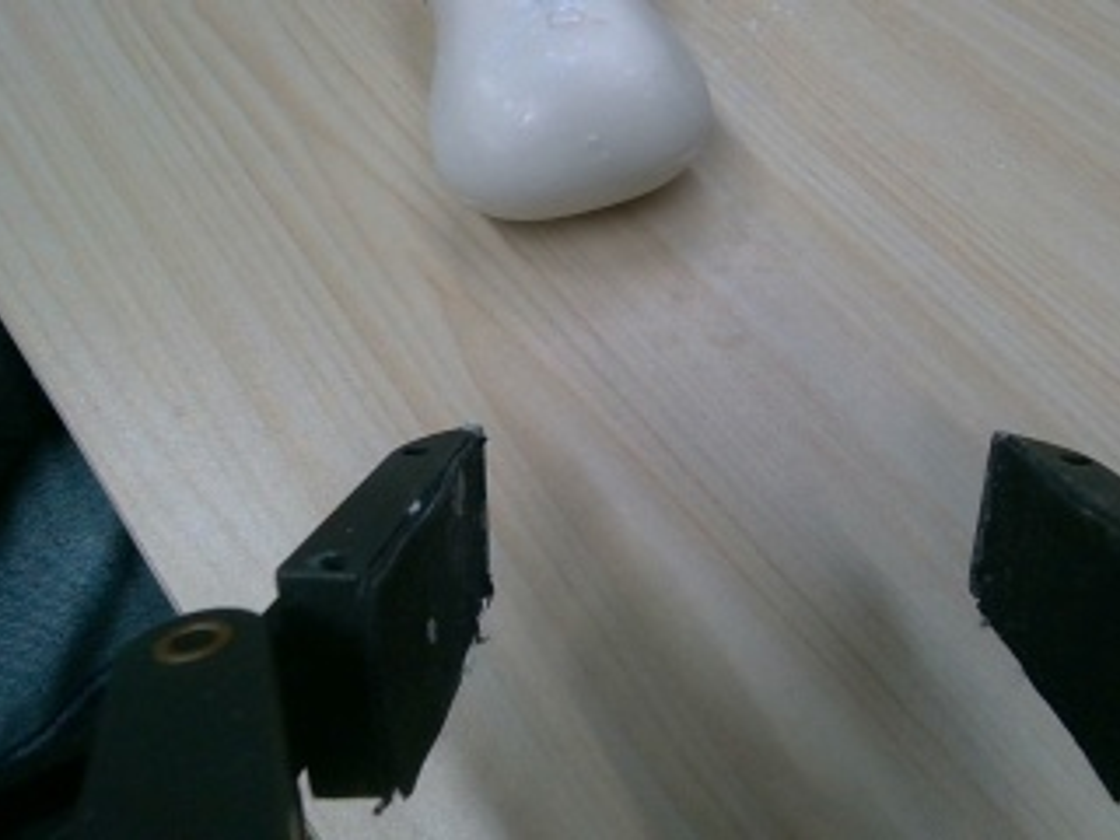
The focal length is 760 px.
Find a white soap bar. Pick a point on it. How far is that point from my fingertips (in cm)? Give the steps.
Where the fingertips would meet: at (716, 463), depth ≈ 11.2 cm
White soap bar: at (572, 117), depth ≈ 12.8 cm
Forward = object depth - fingertip depth = 12.8 - 11.2 = 1.6 cm
Right of the fingertips ≈ -2.3 cm
Down from the fingertips ≈ -5.8 cm
Distance = √(forward² + right² + down²) = √(1.6² + (-2.3)² + (-5.8)²) = 6.4 cm
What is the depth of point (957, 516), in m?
0.13
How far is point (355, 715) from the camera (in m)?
0.07
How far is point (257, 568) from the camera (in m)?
0.13
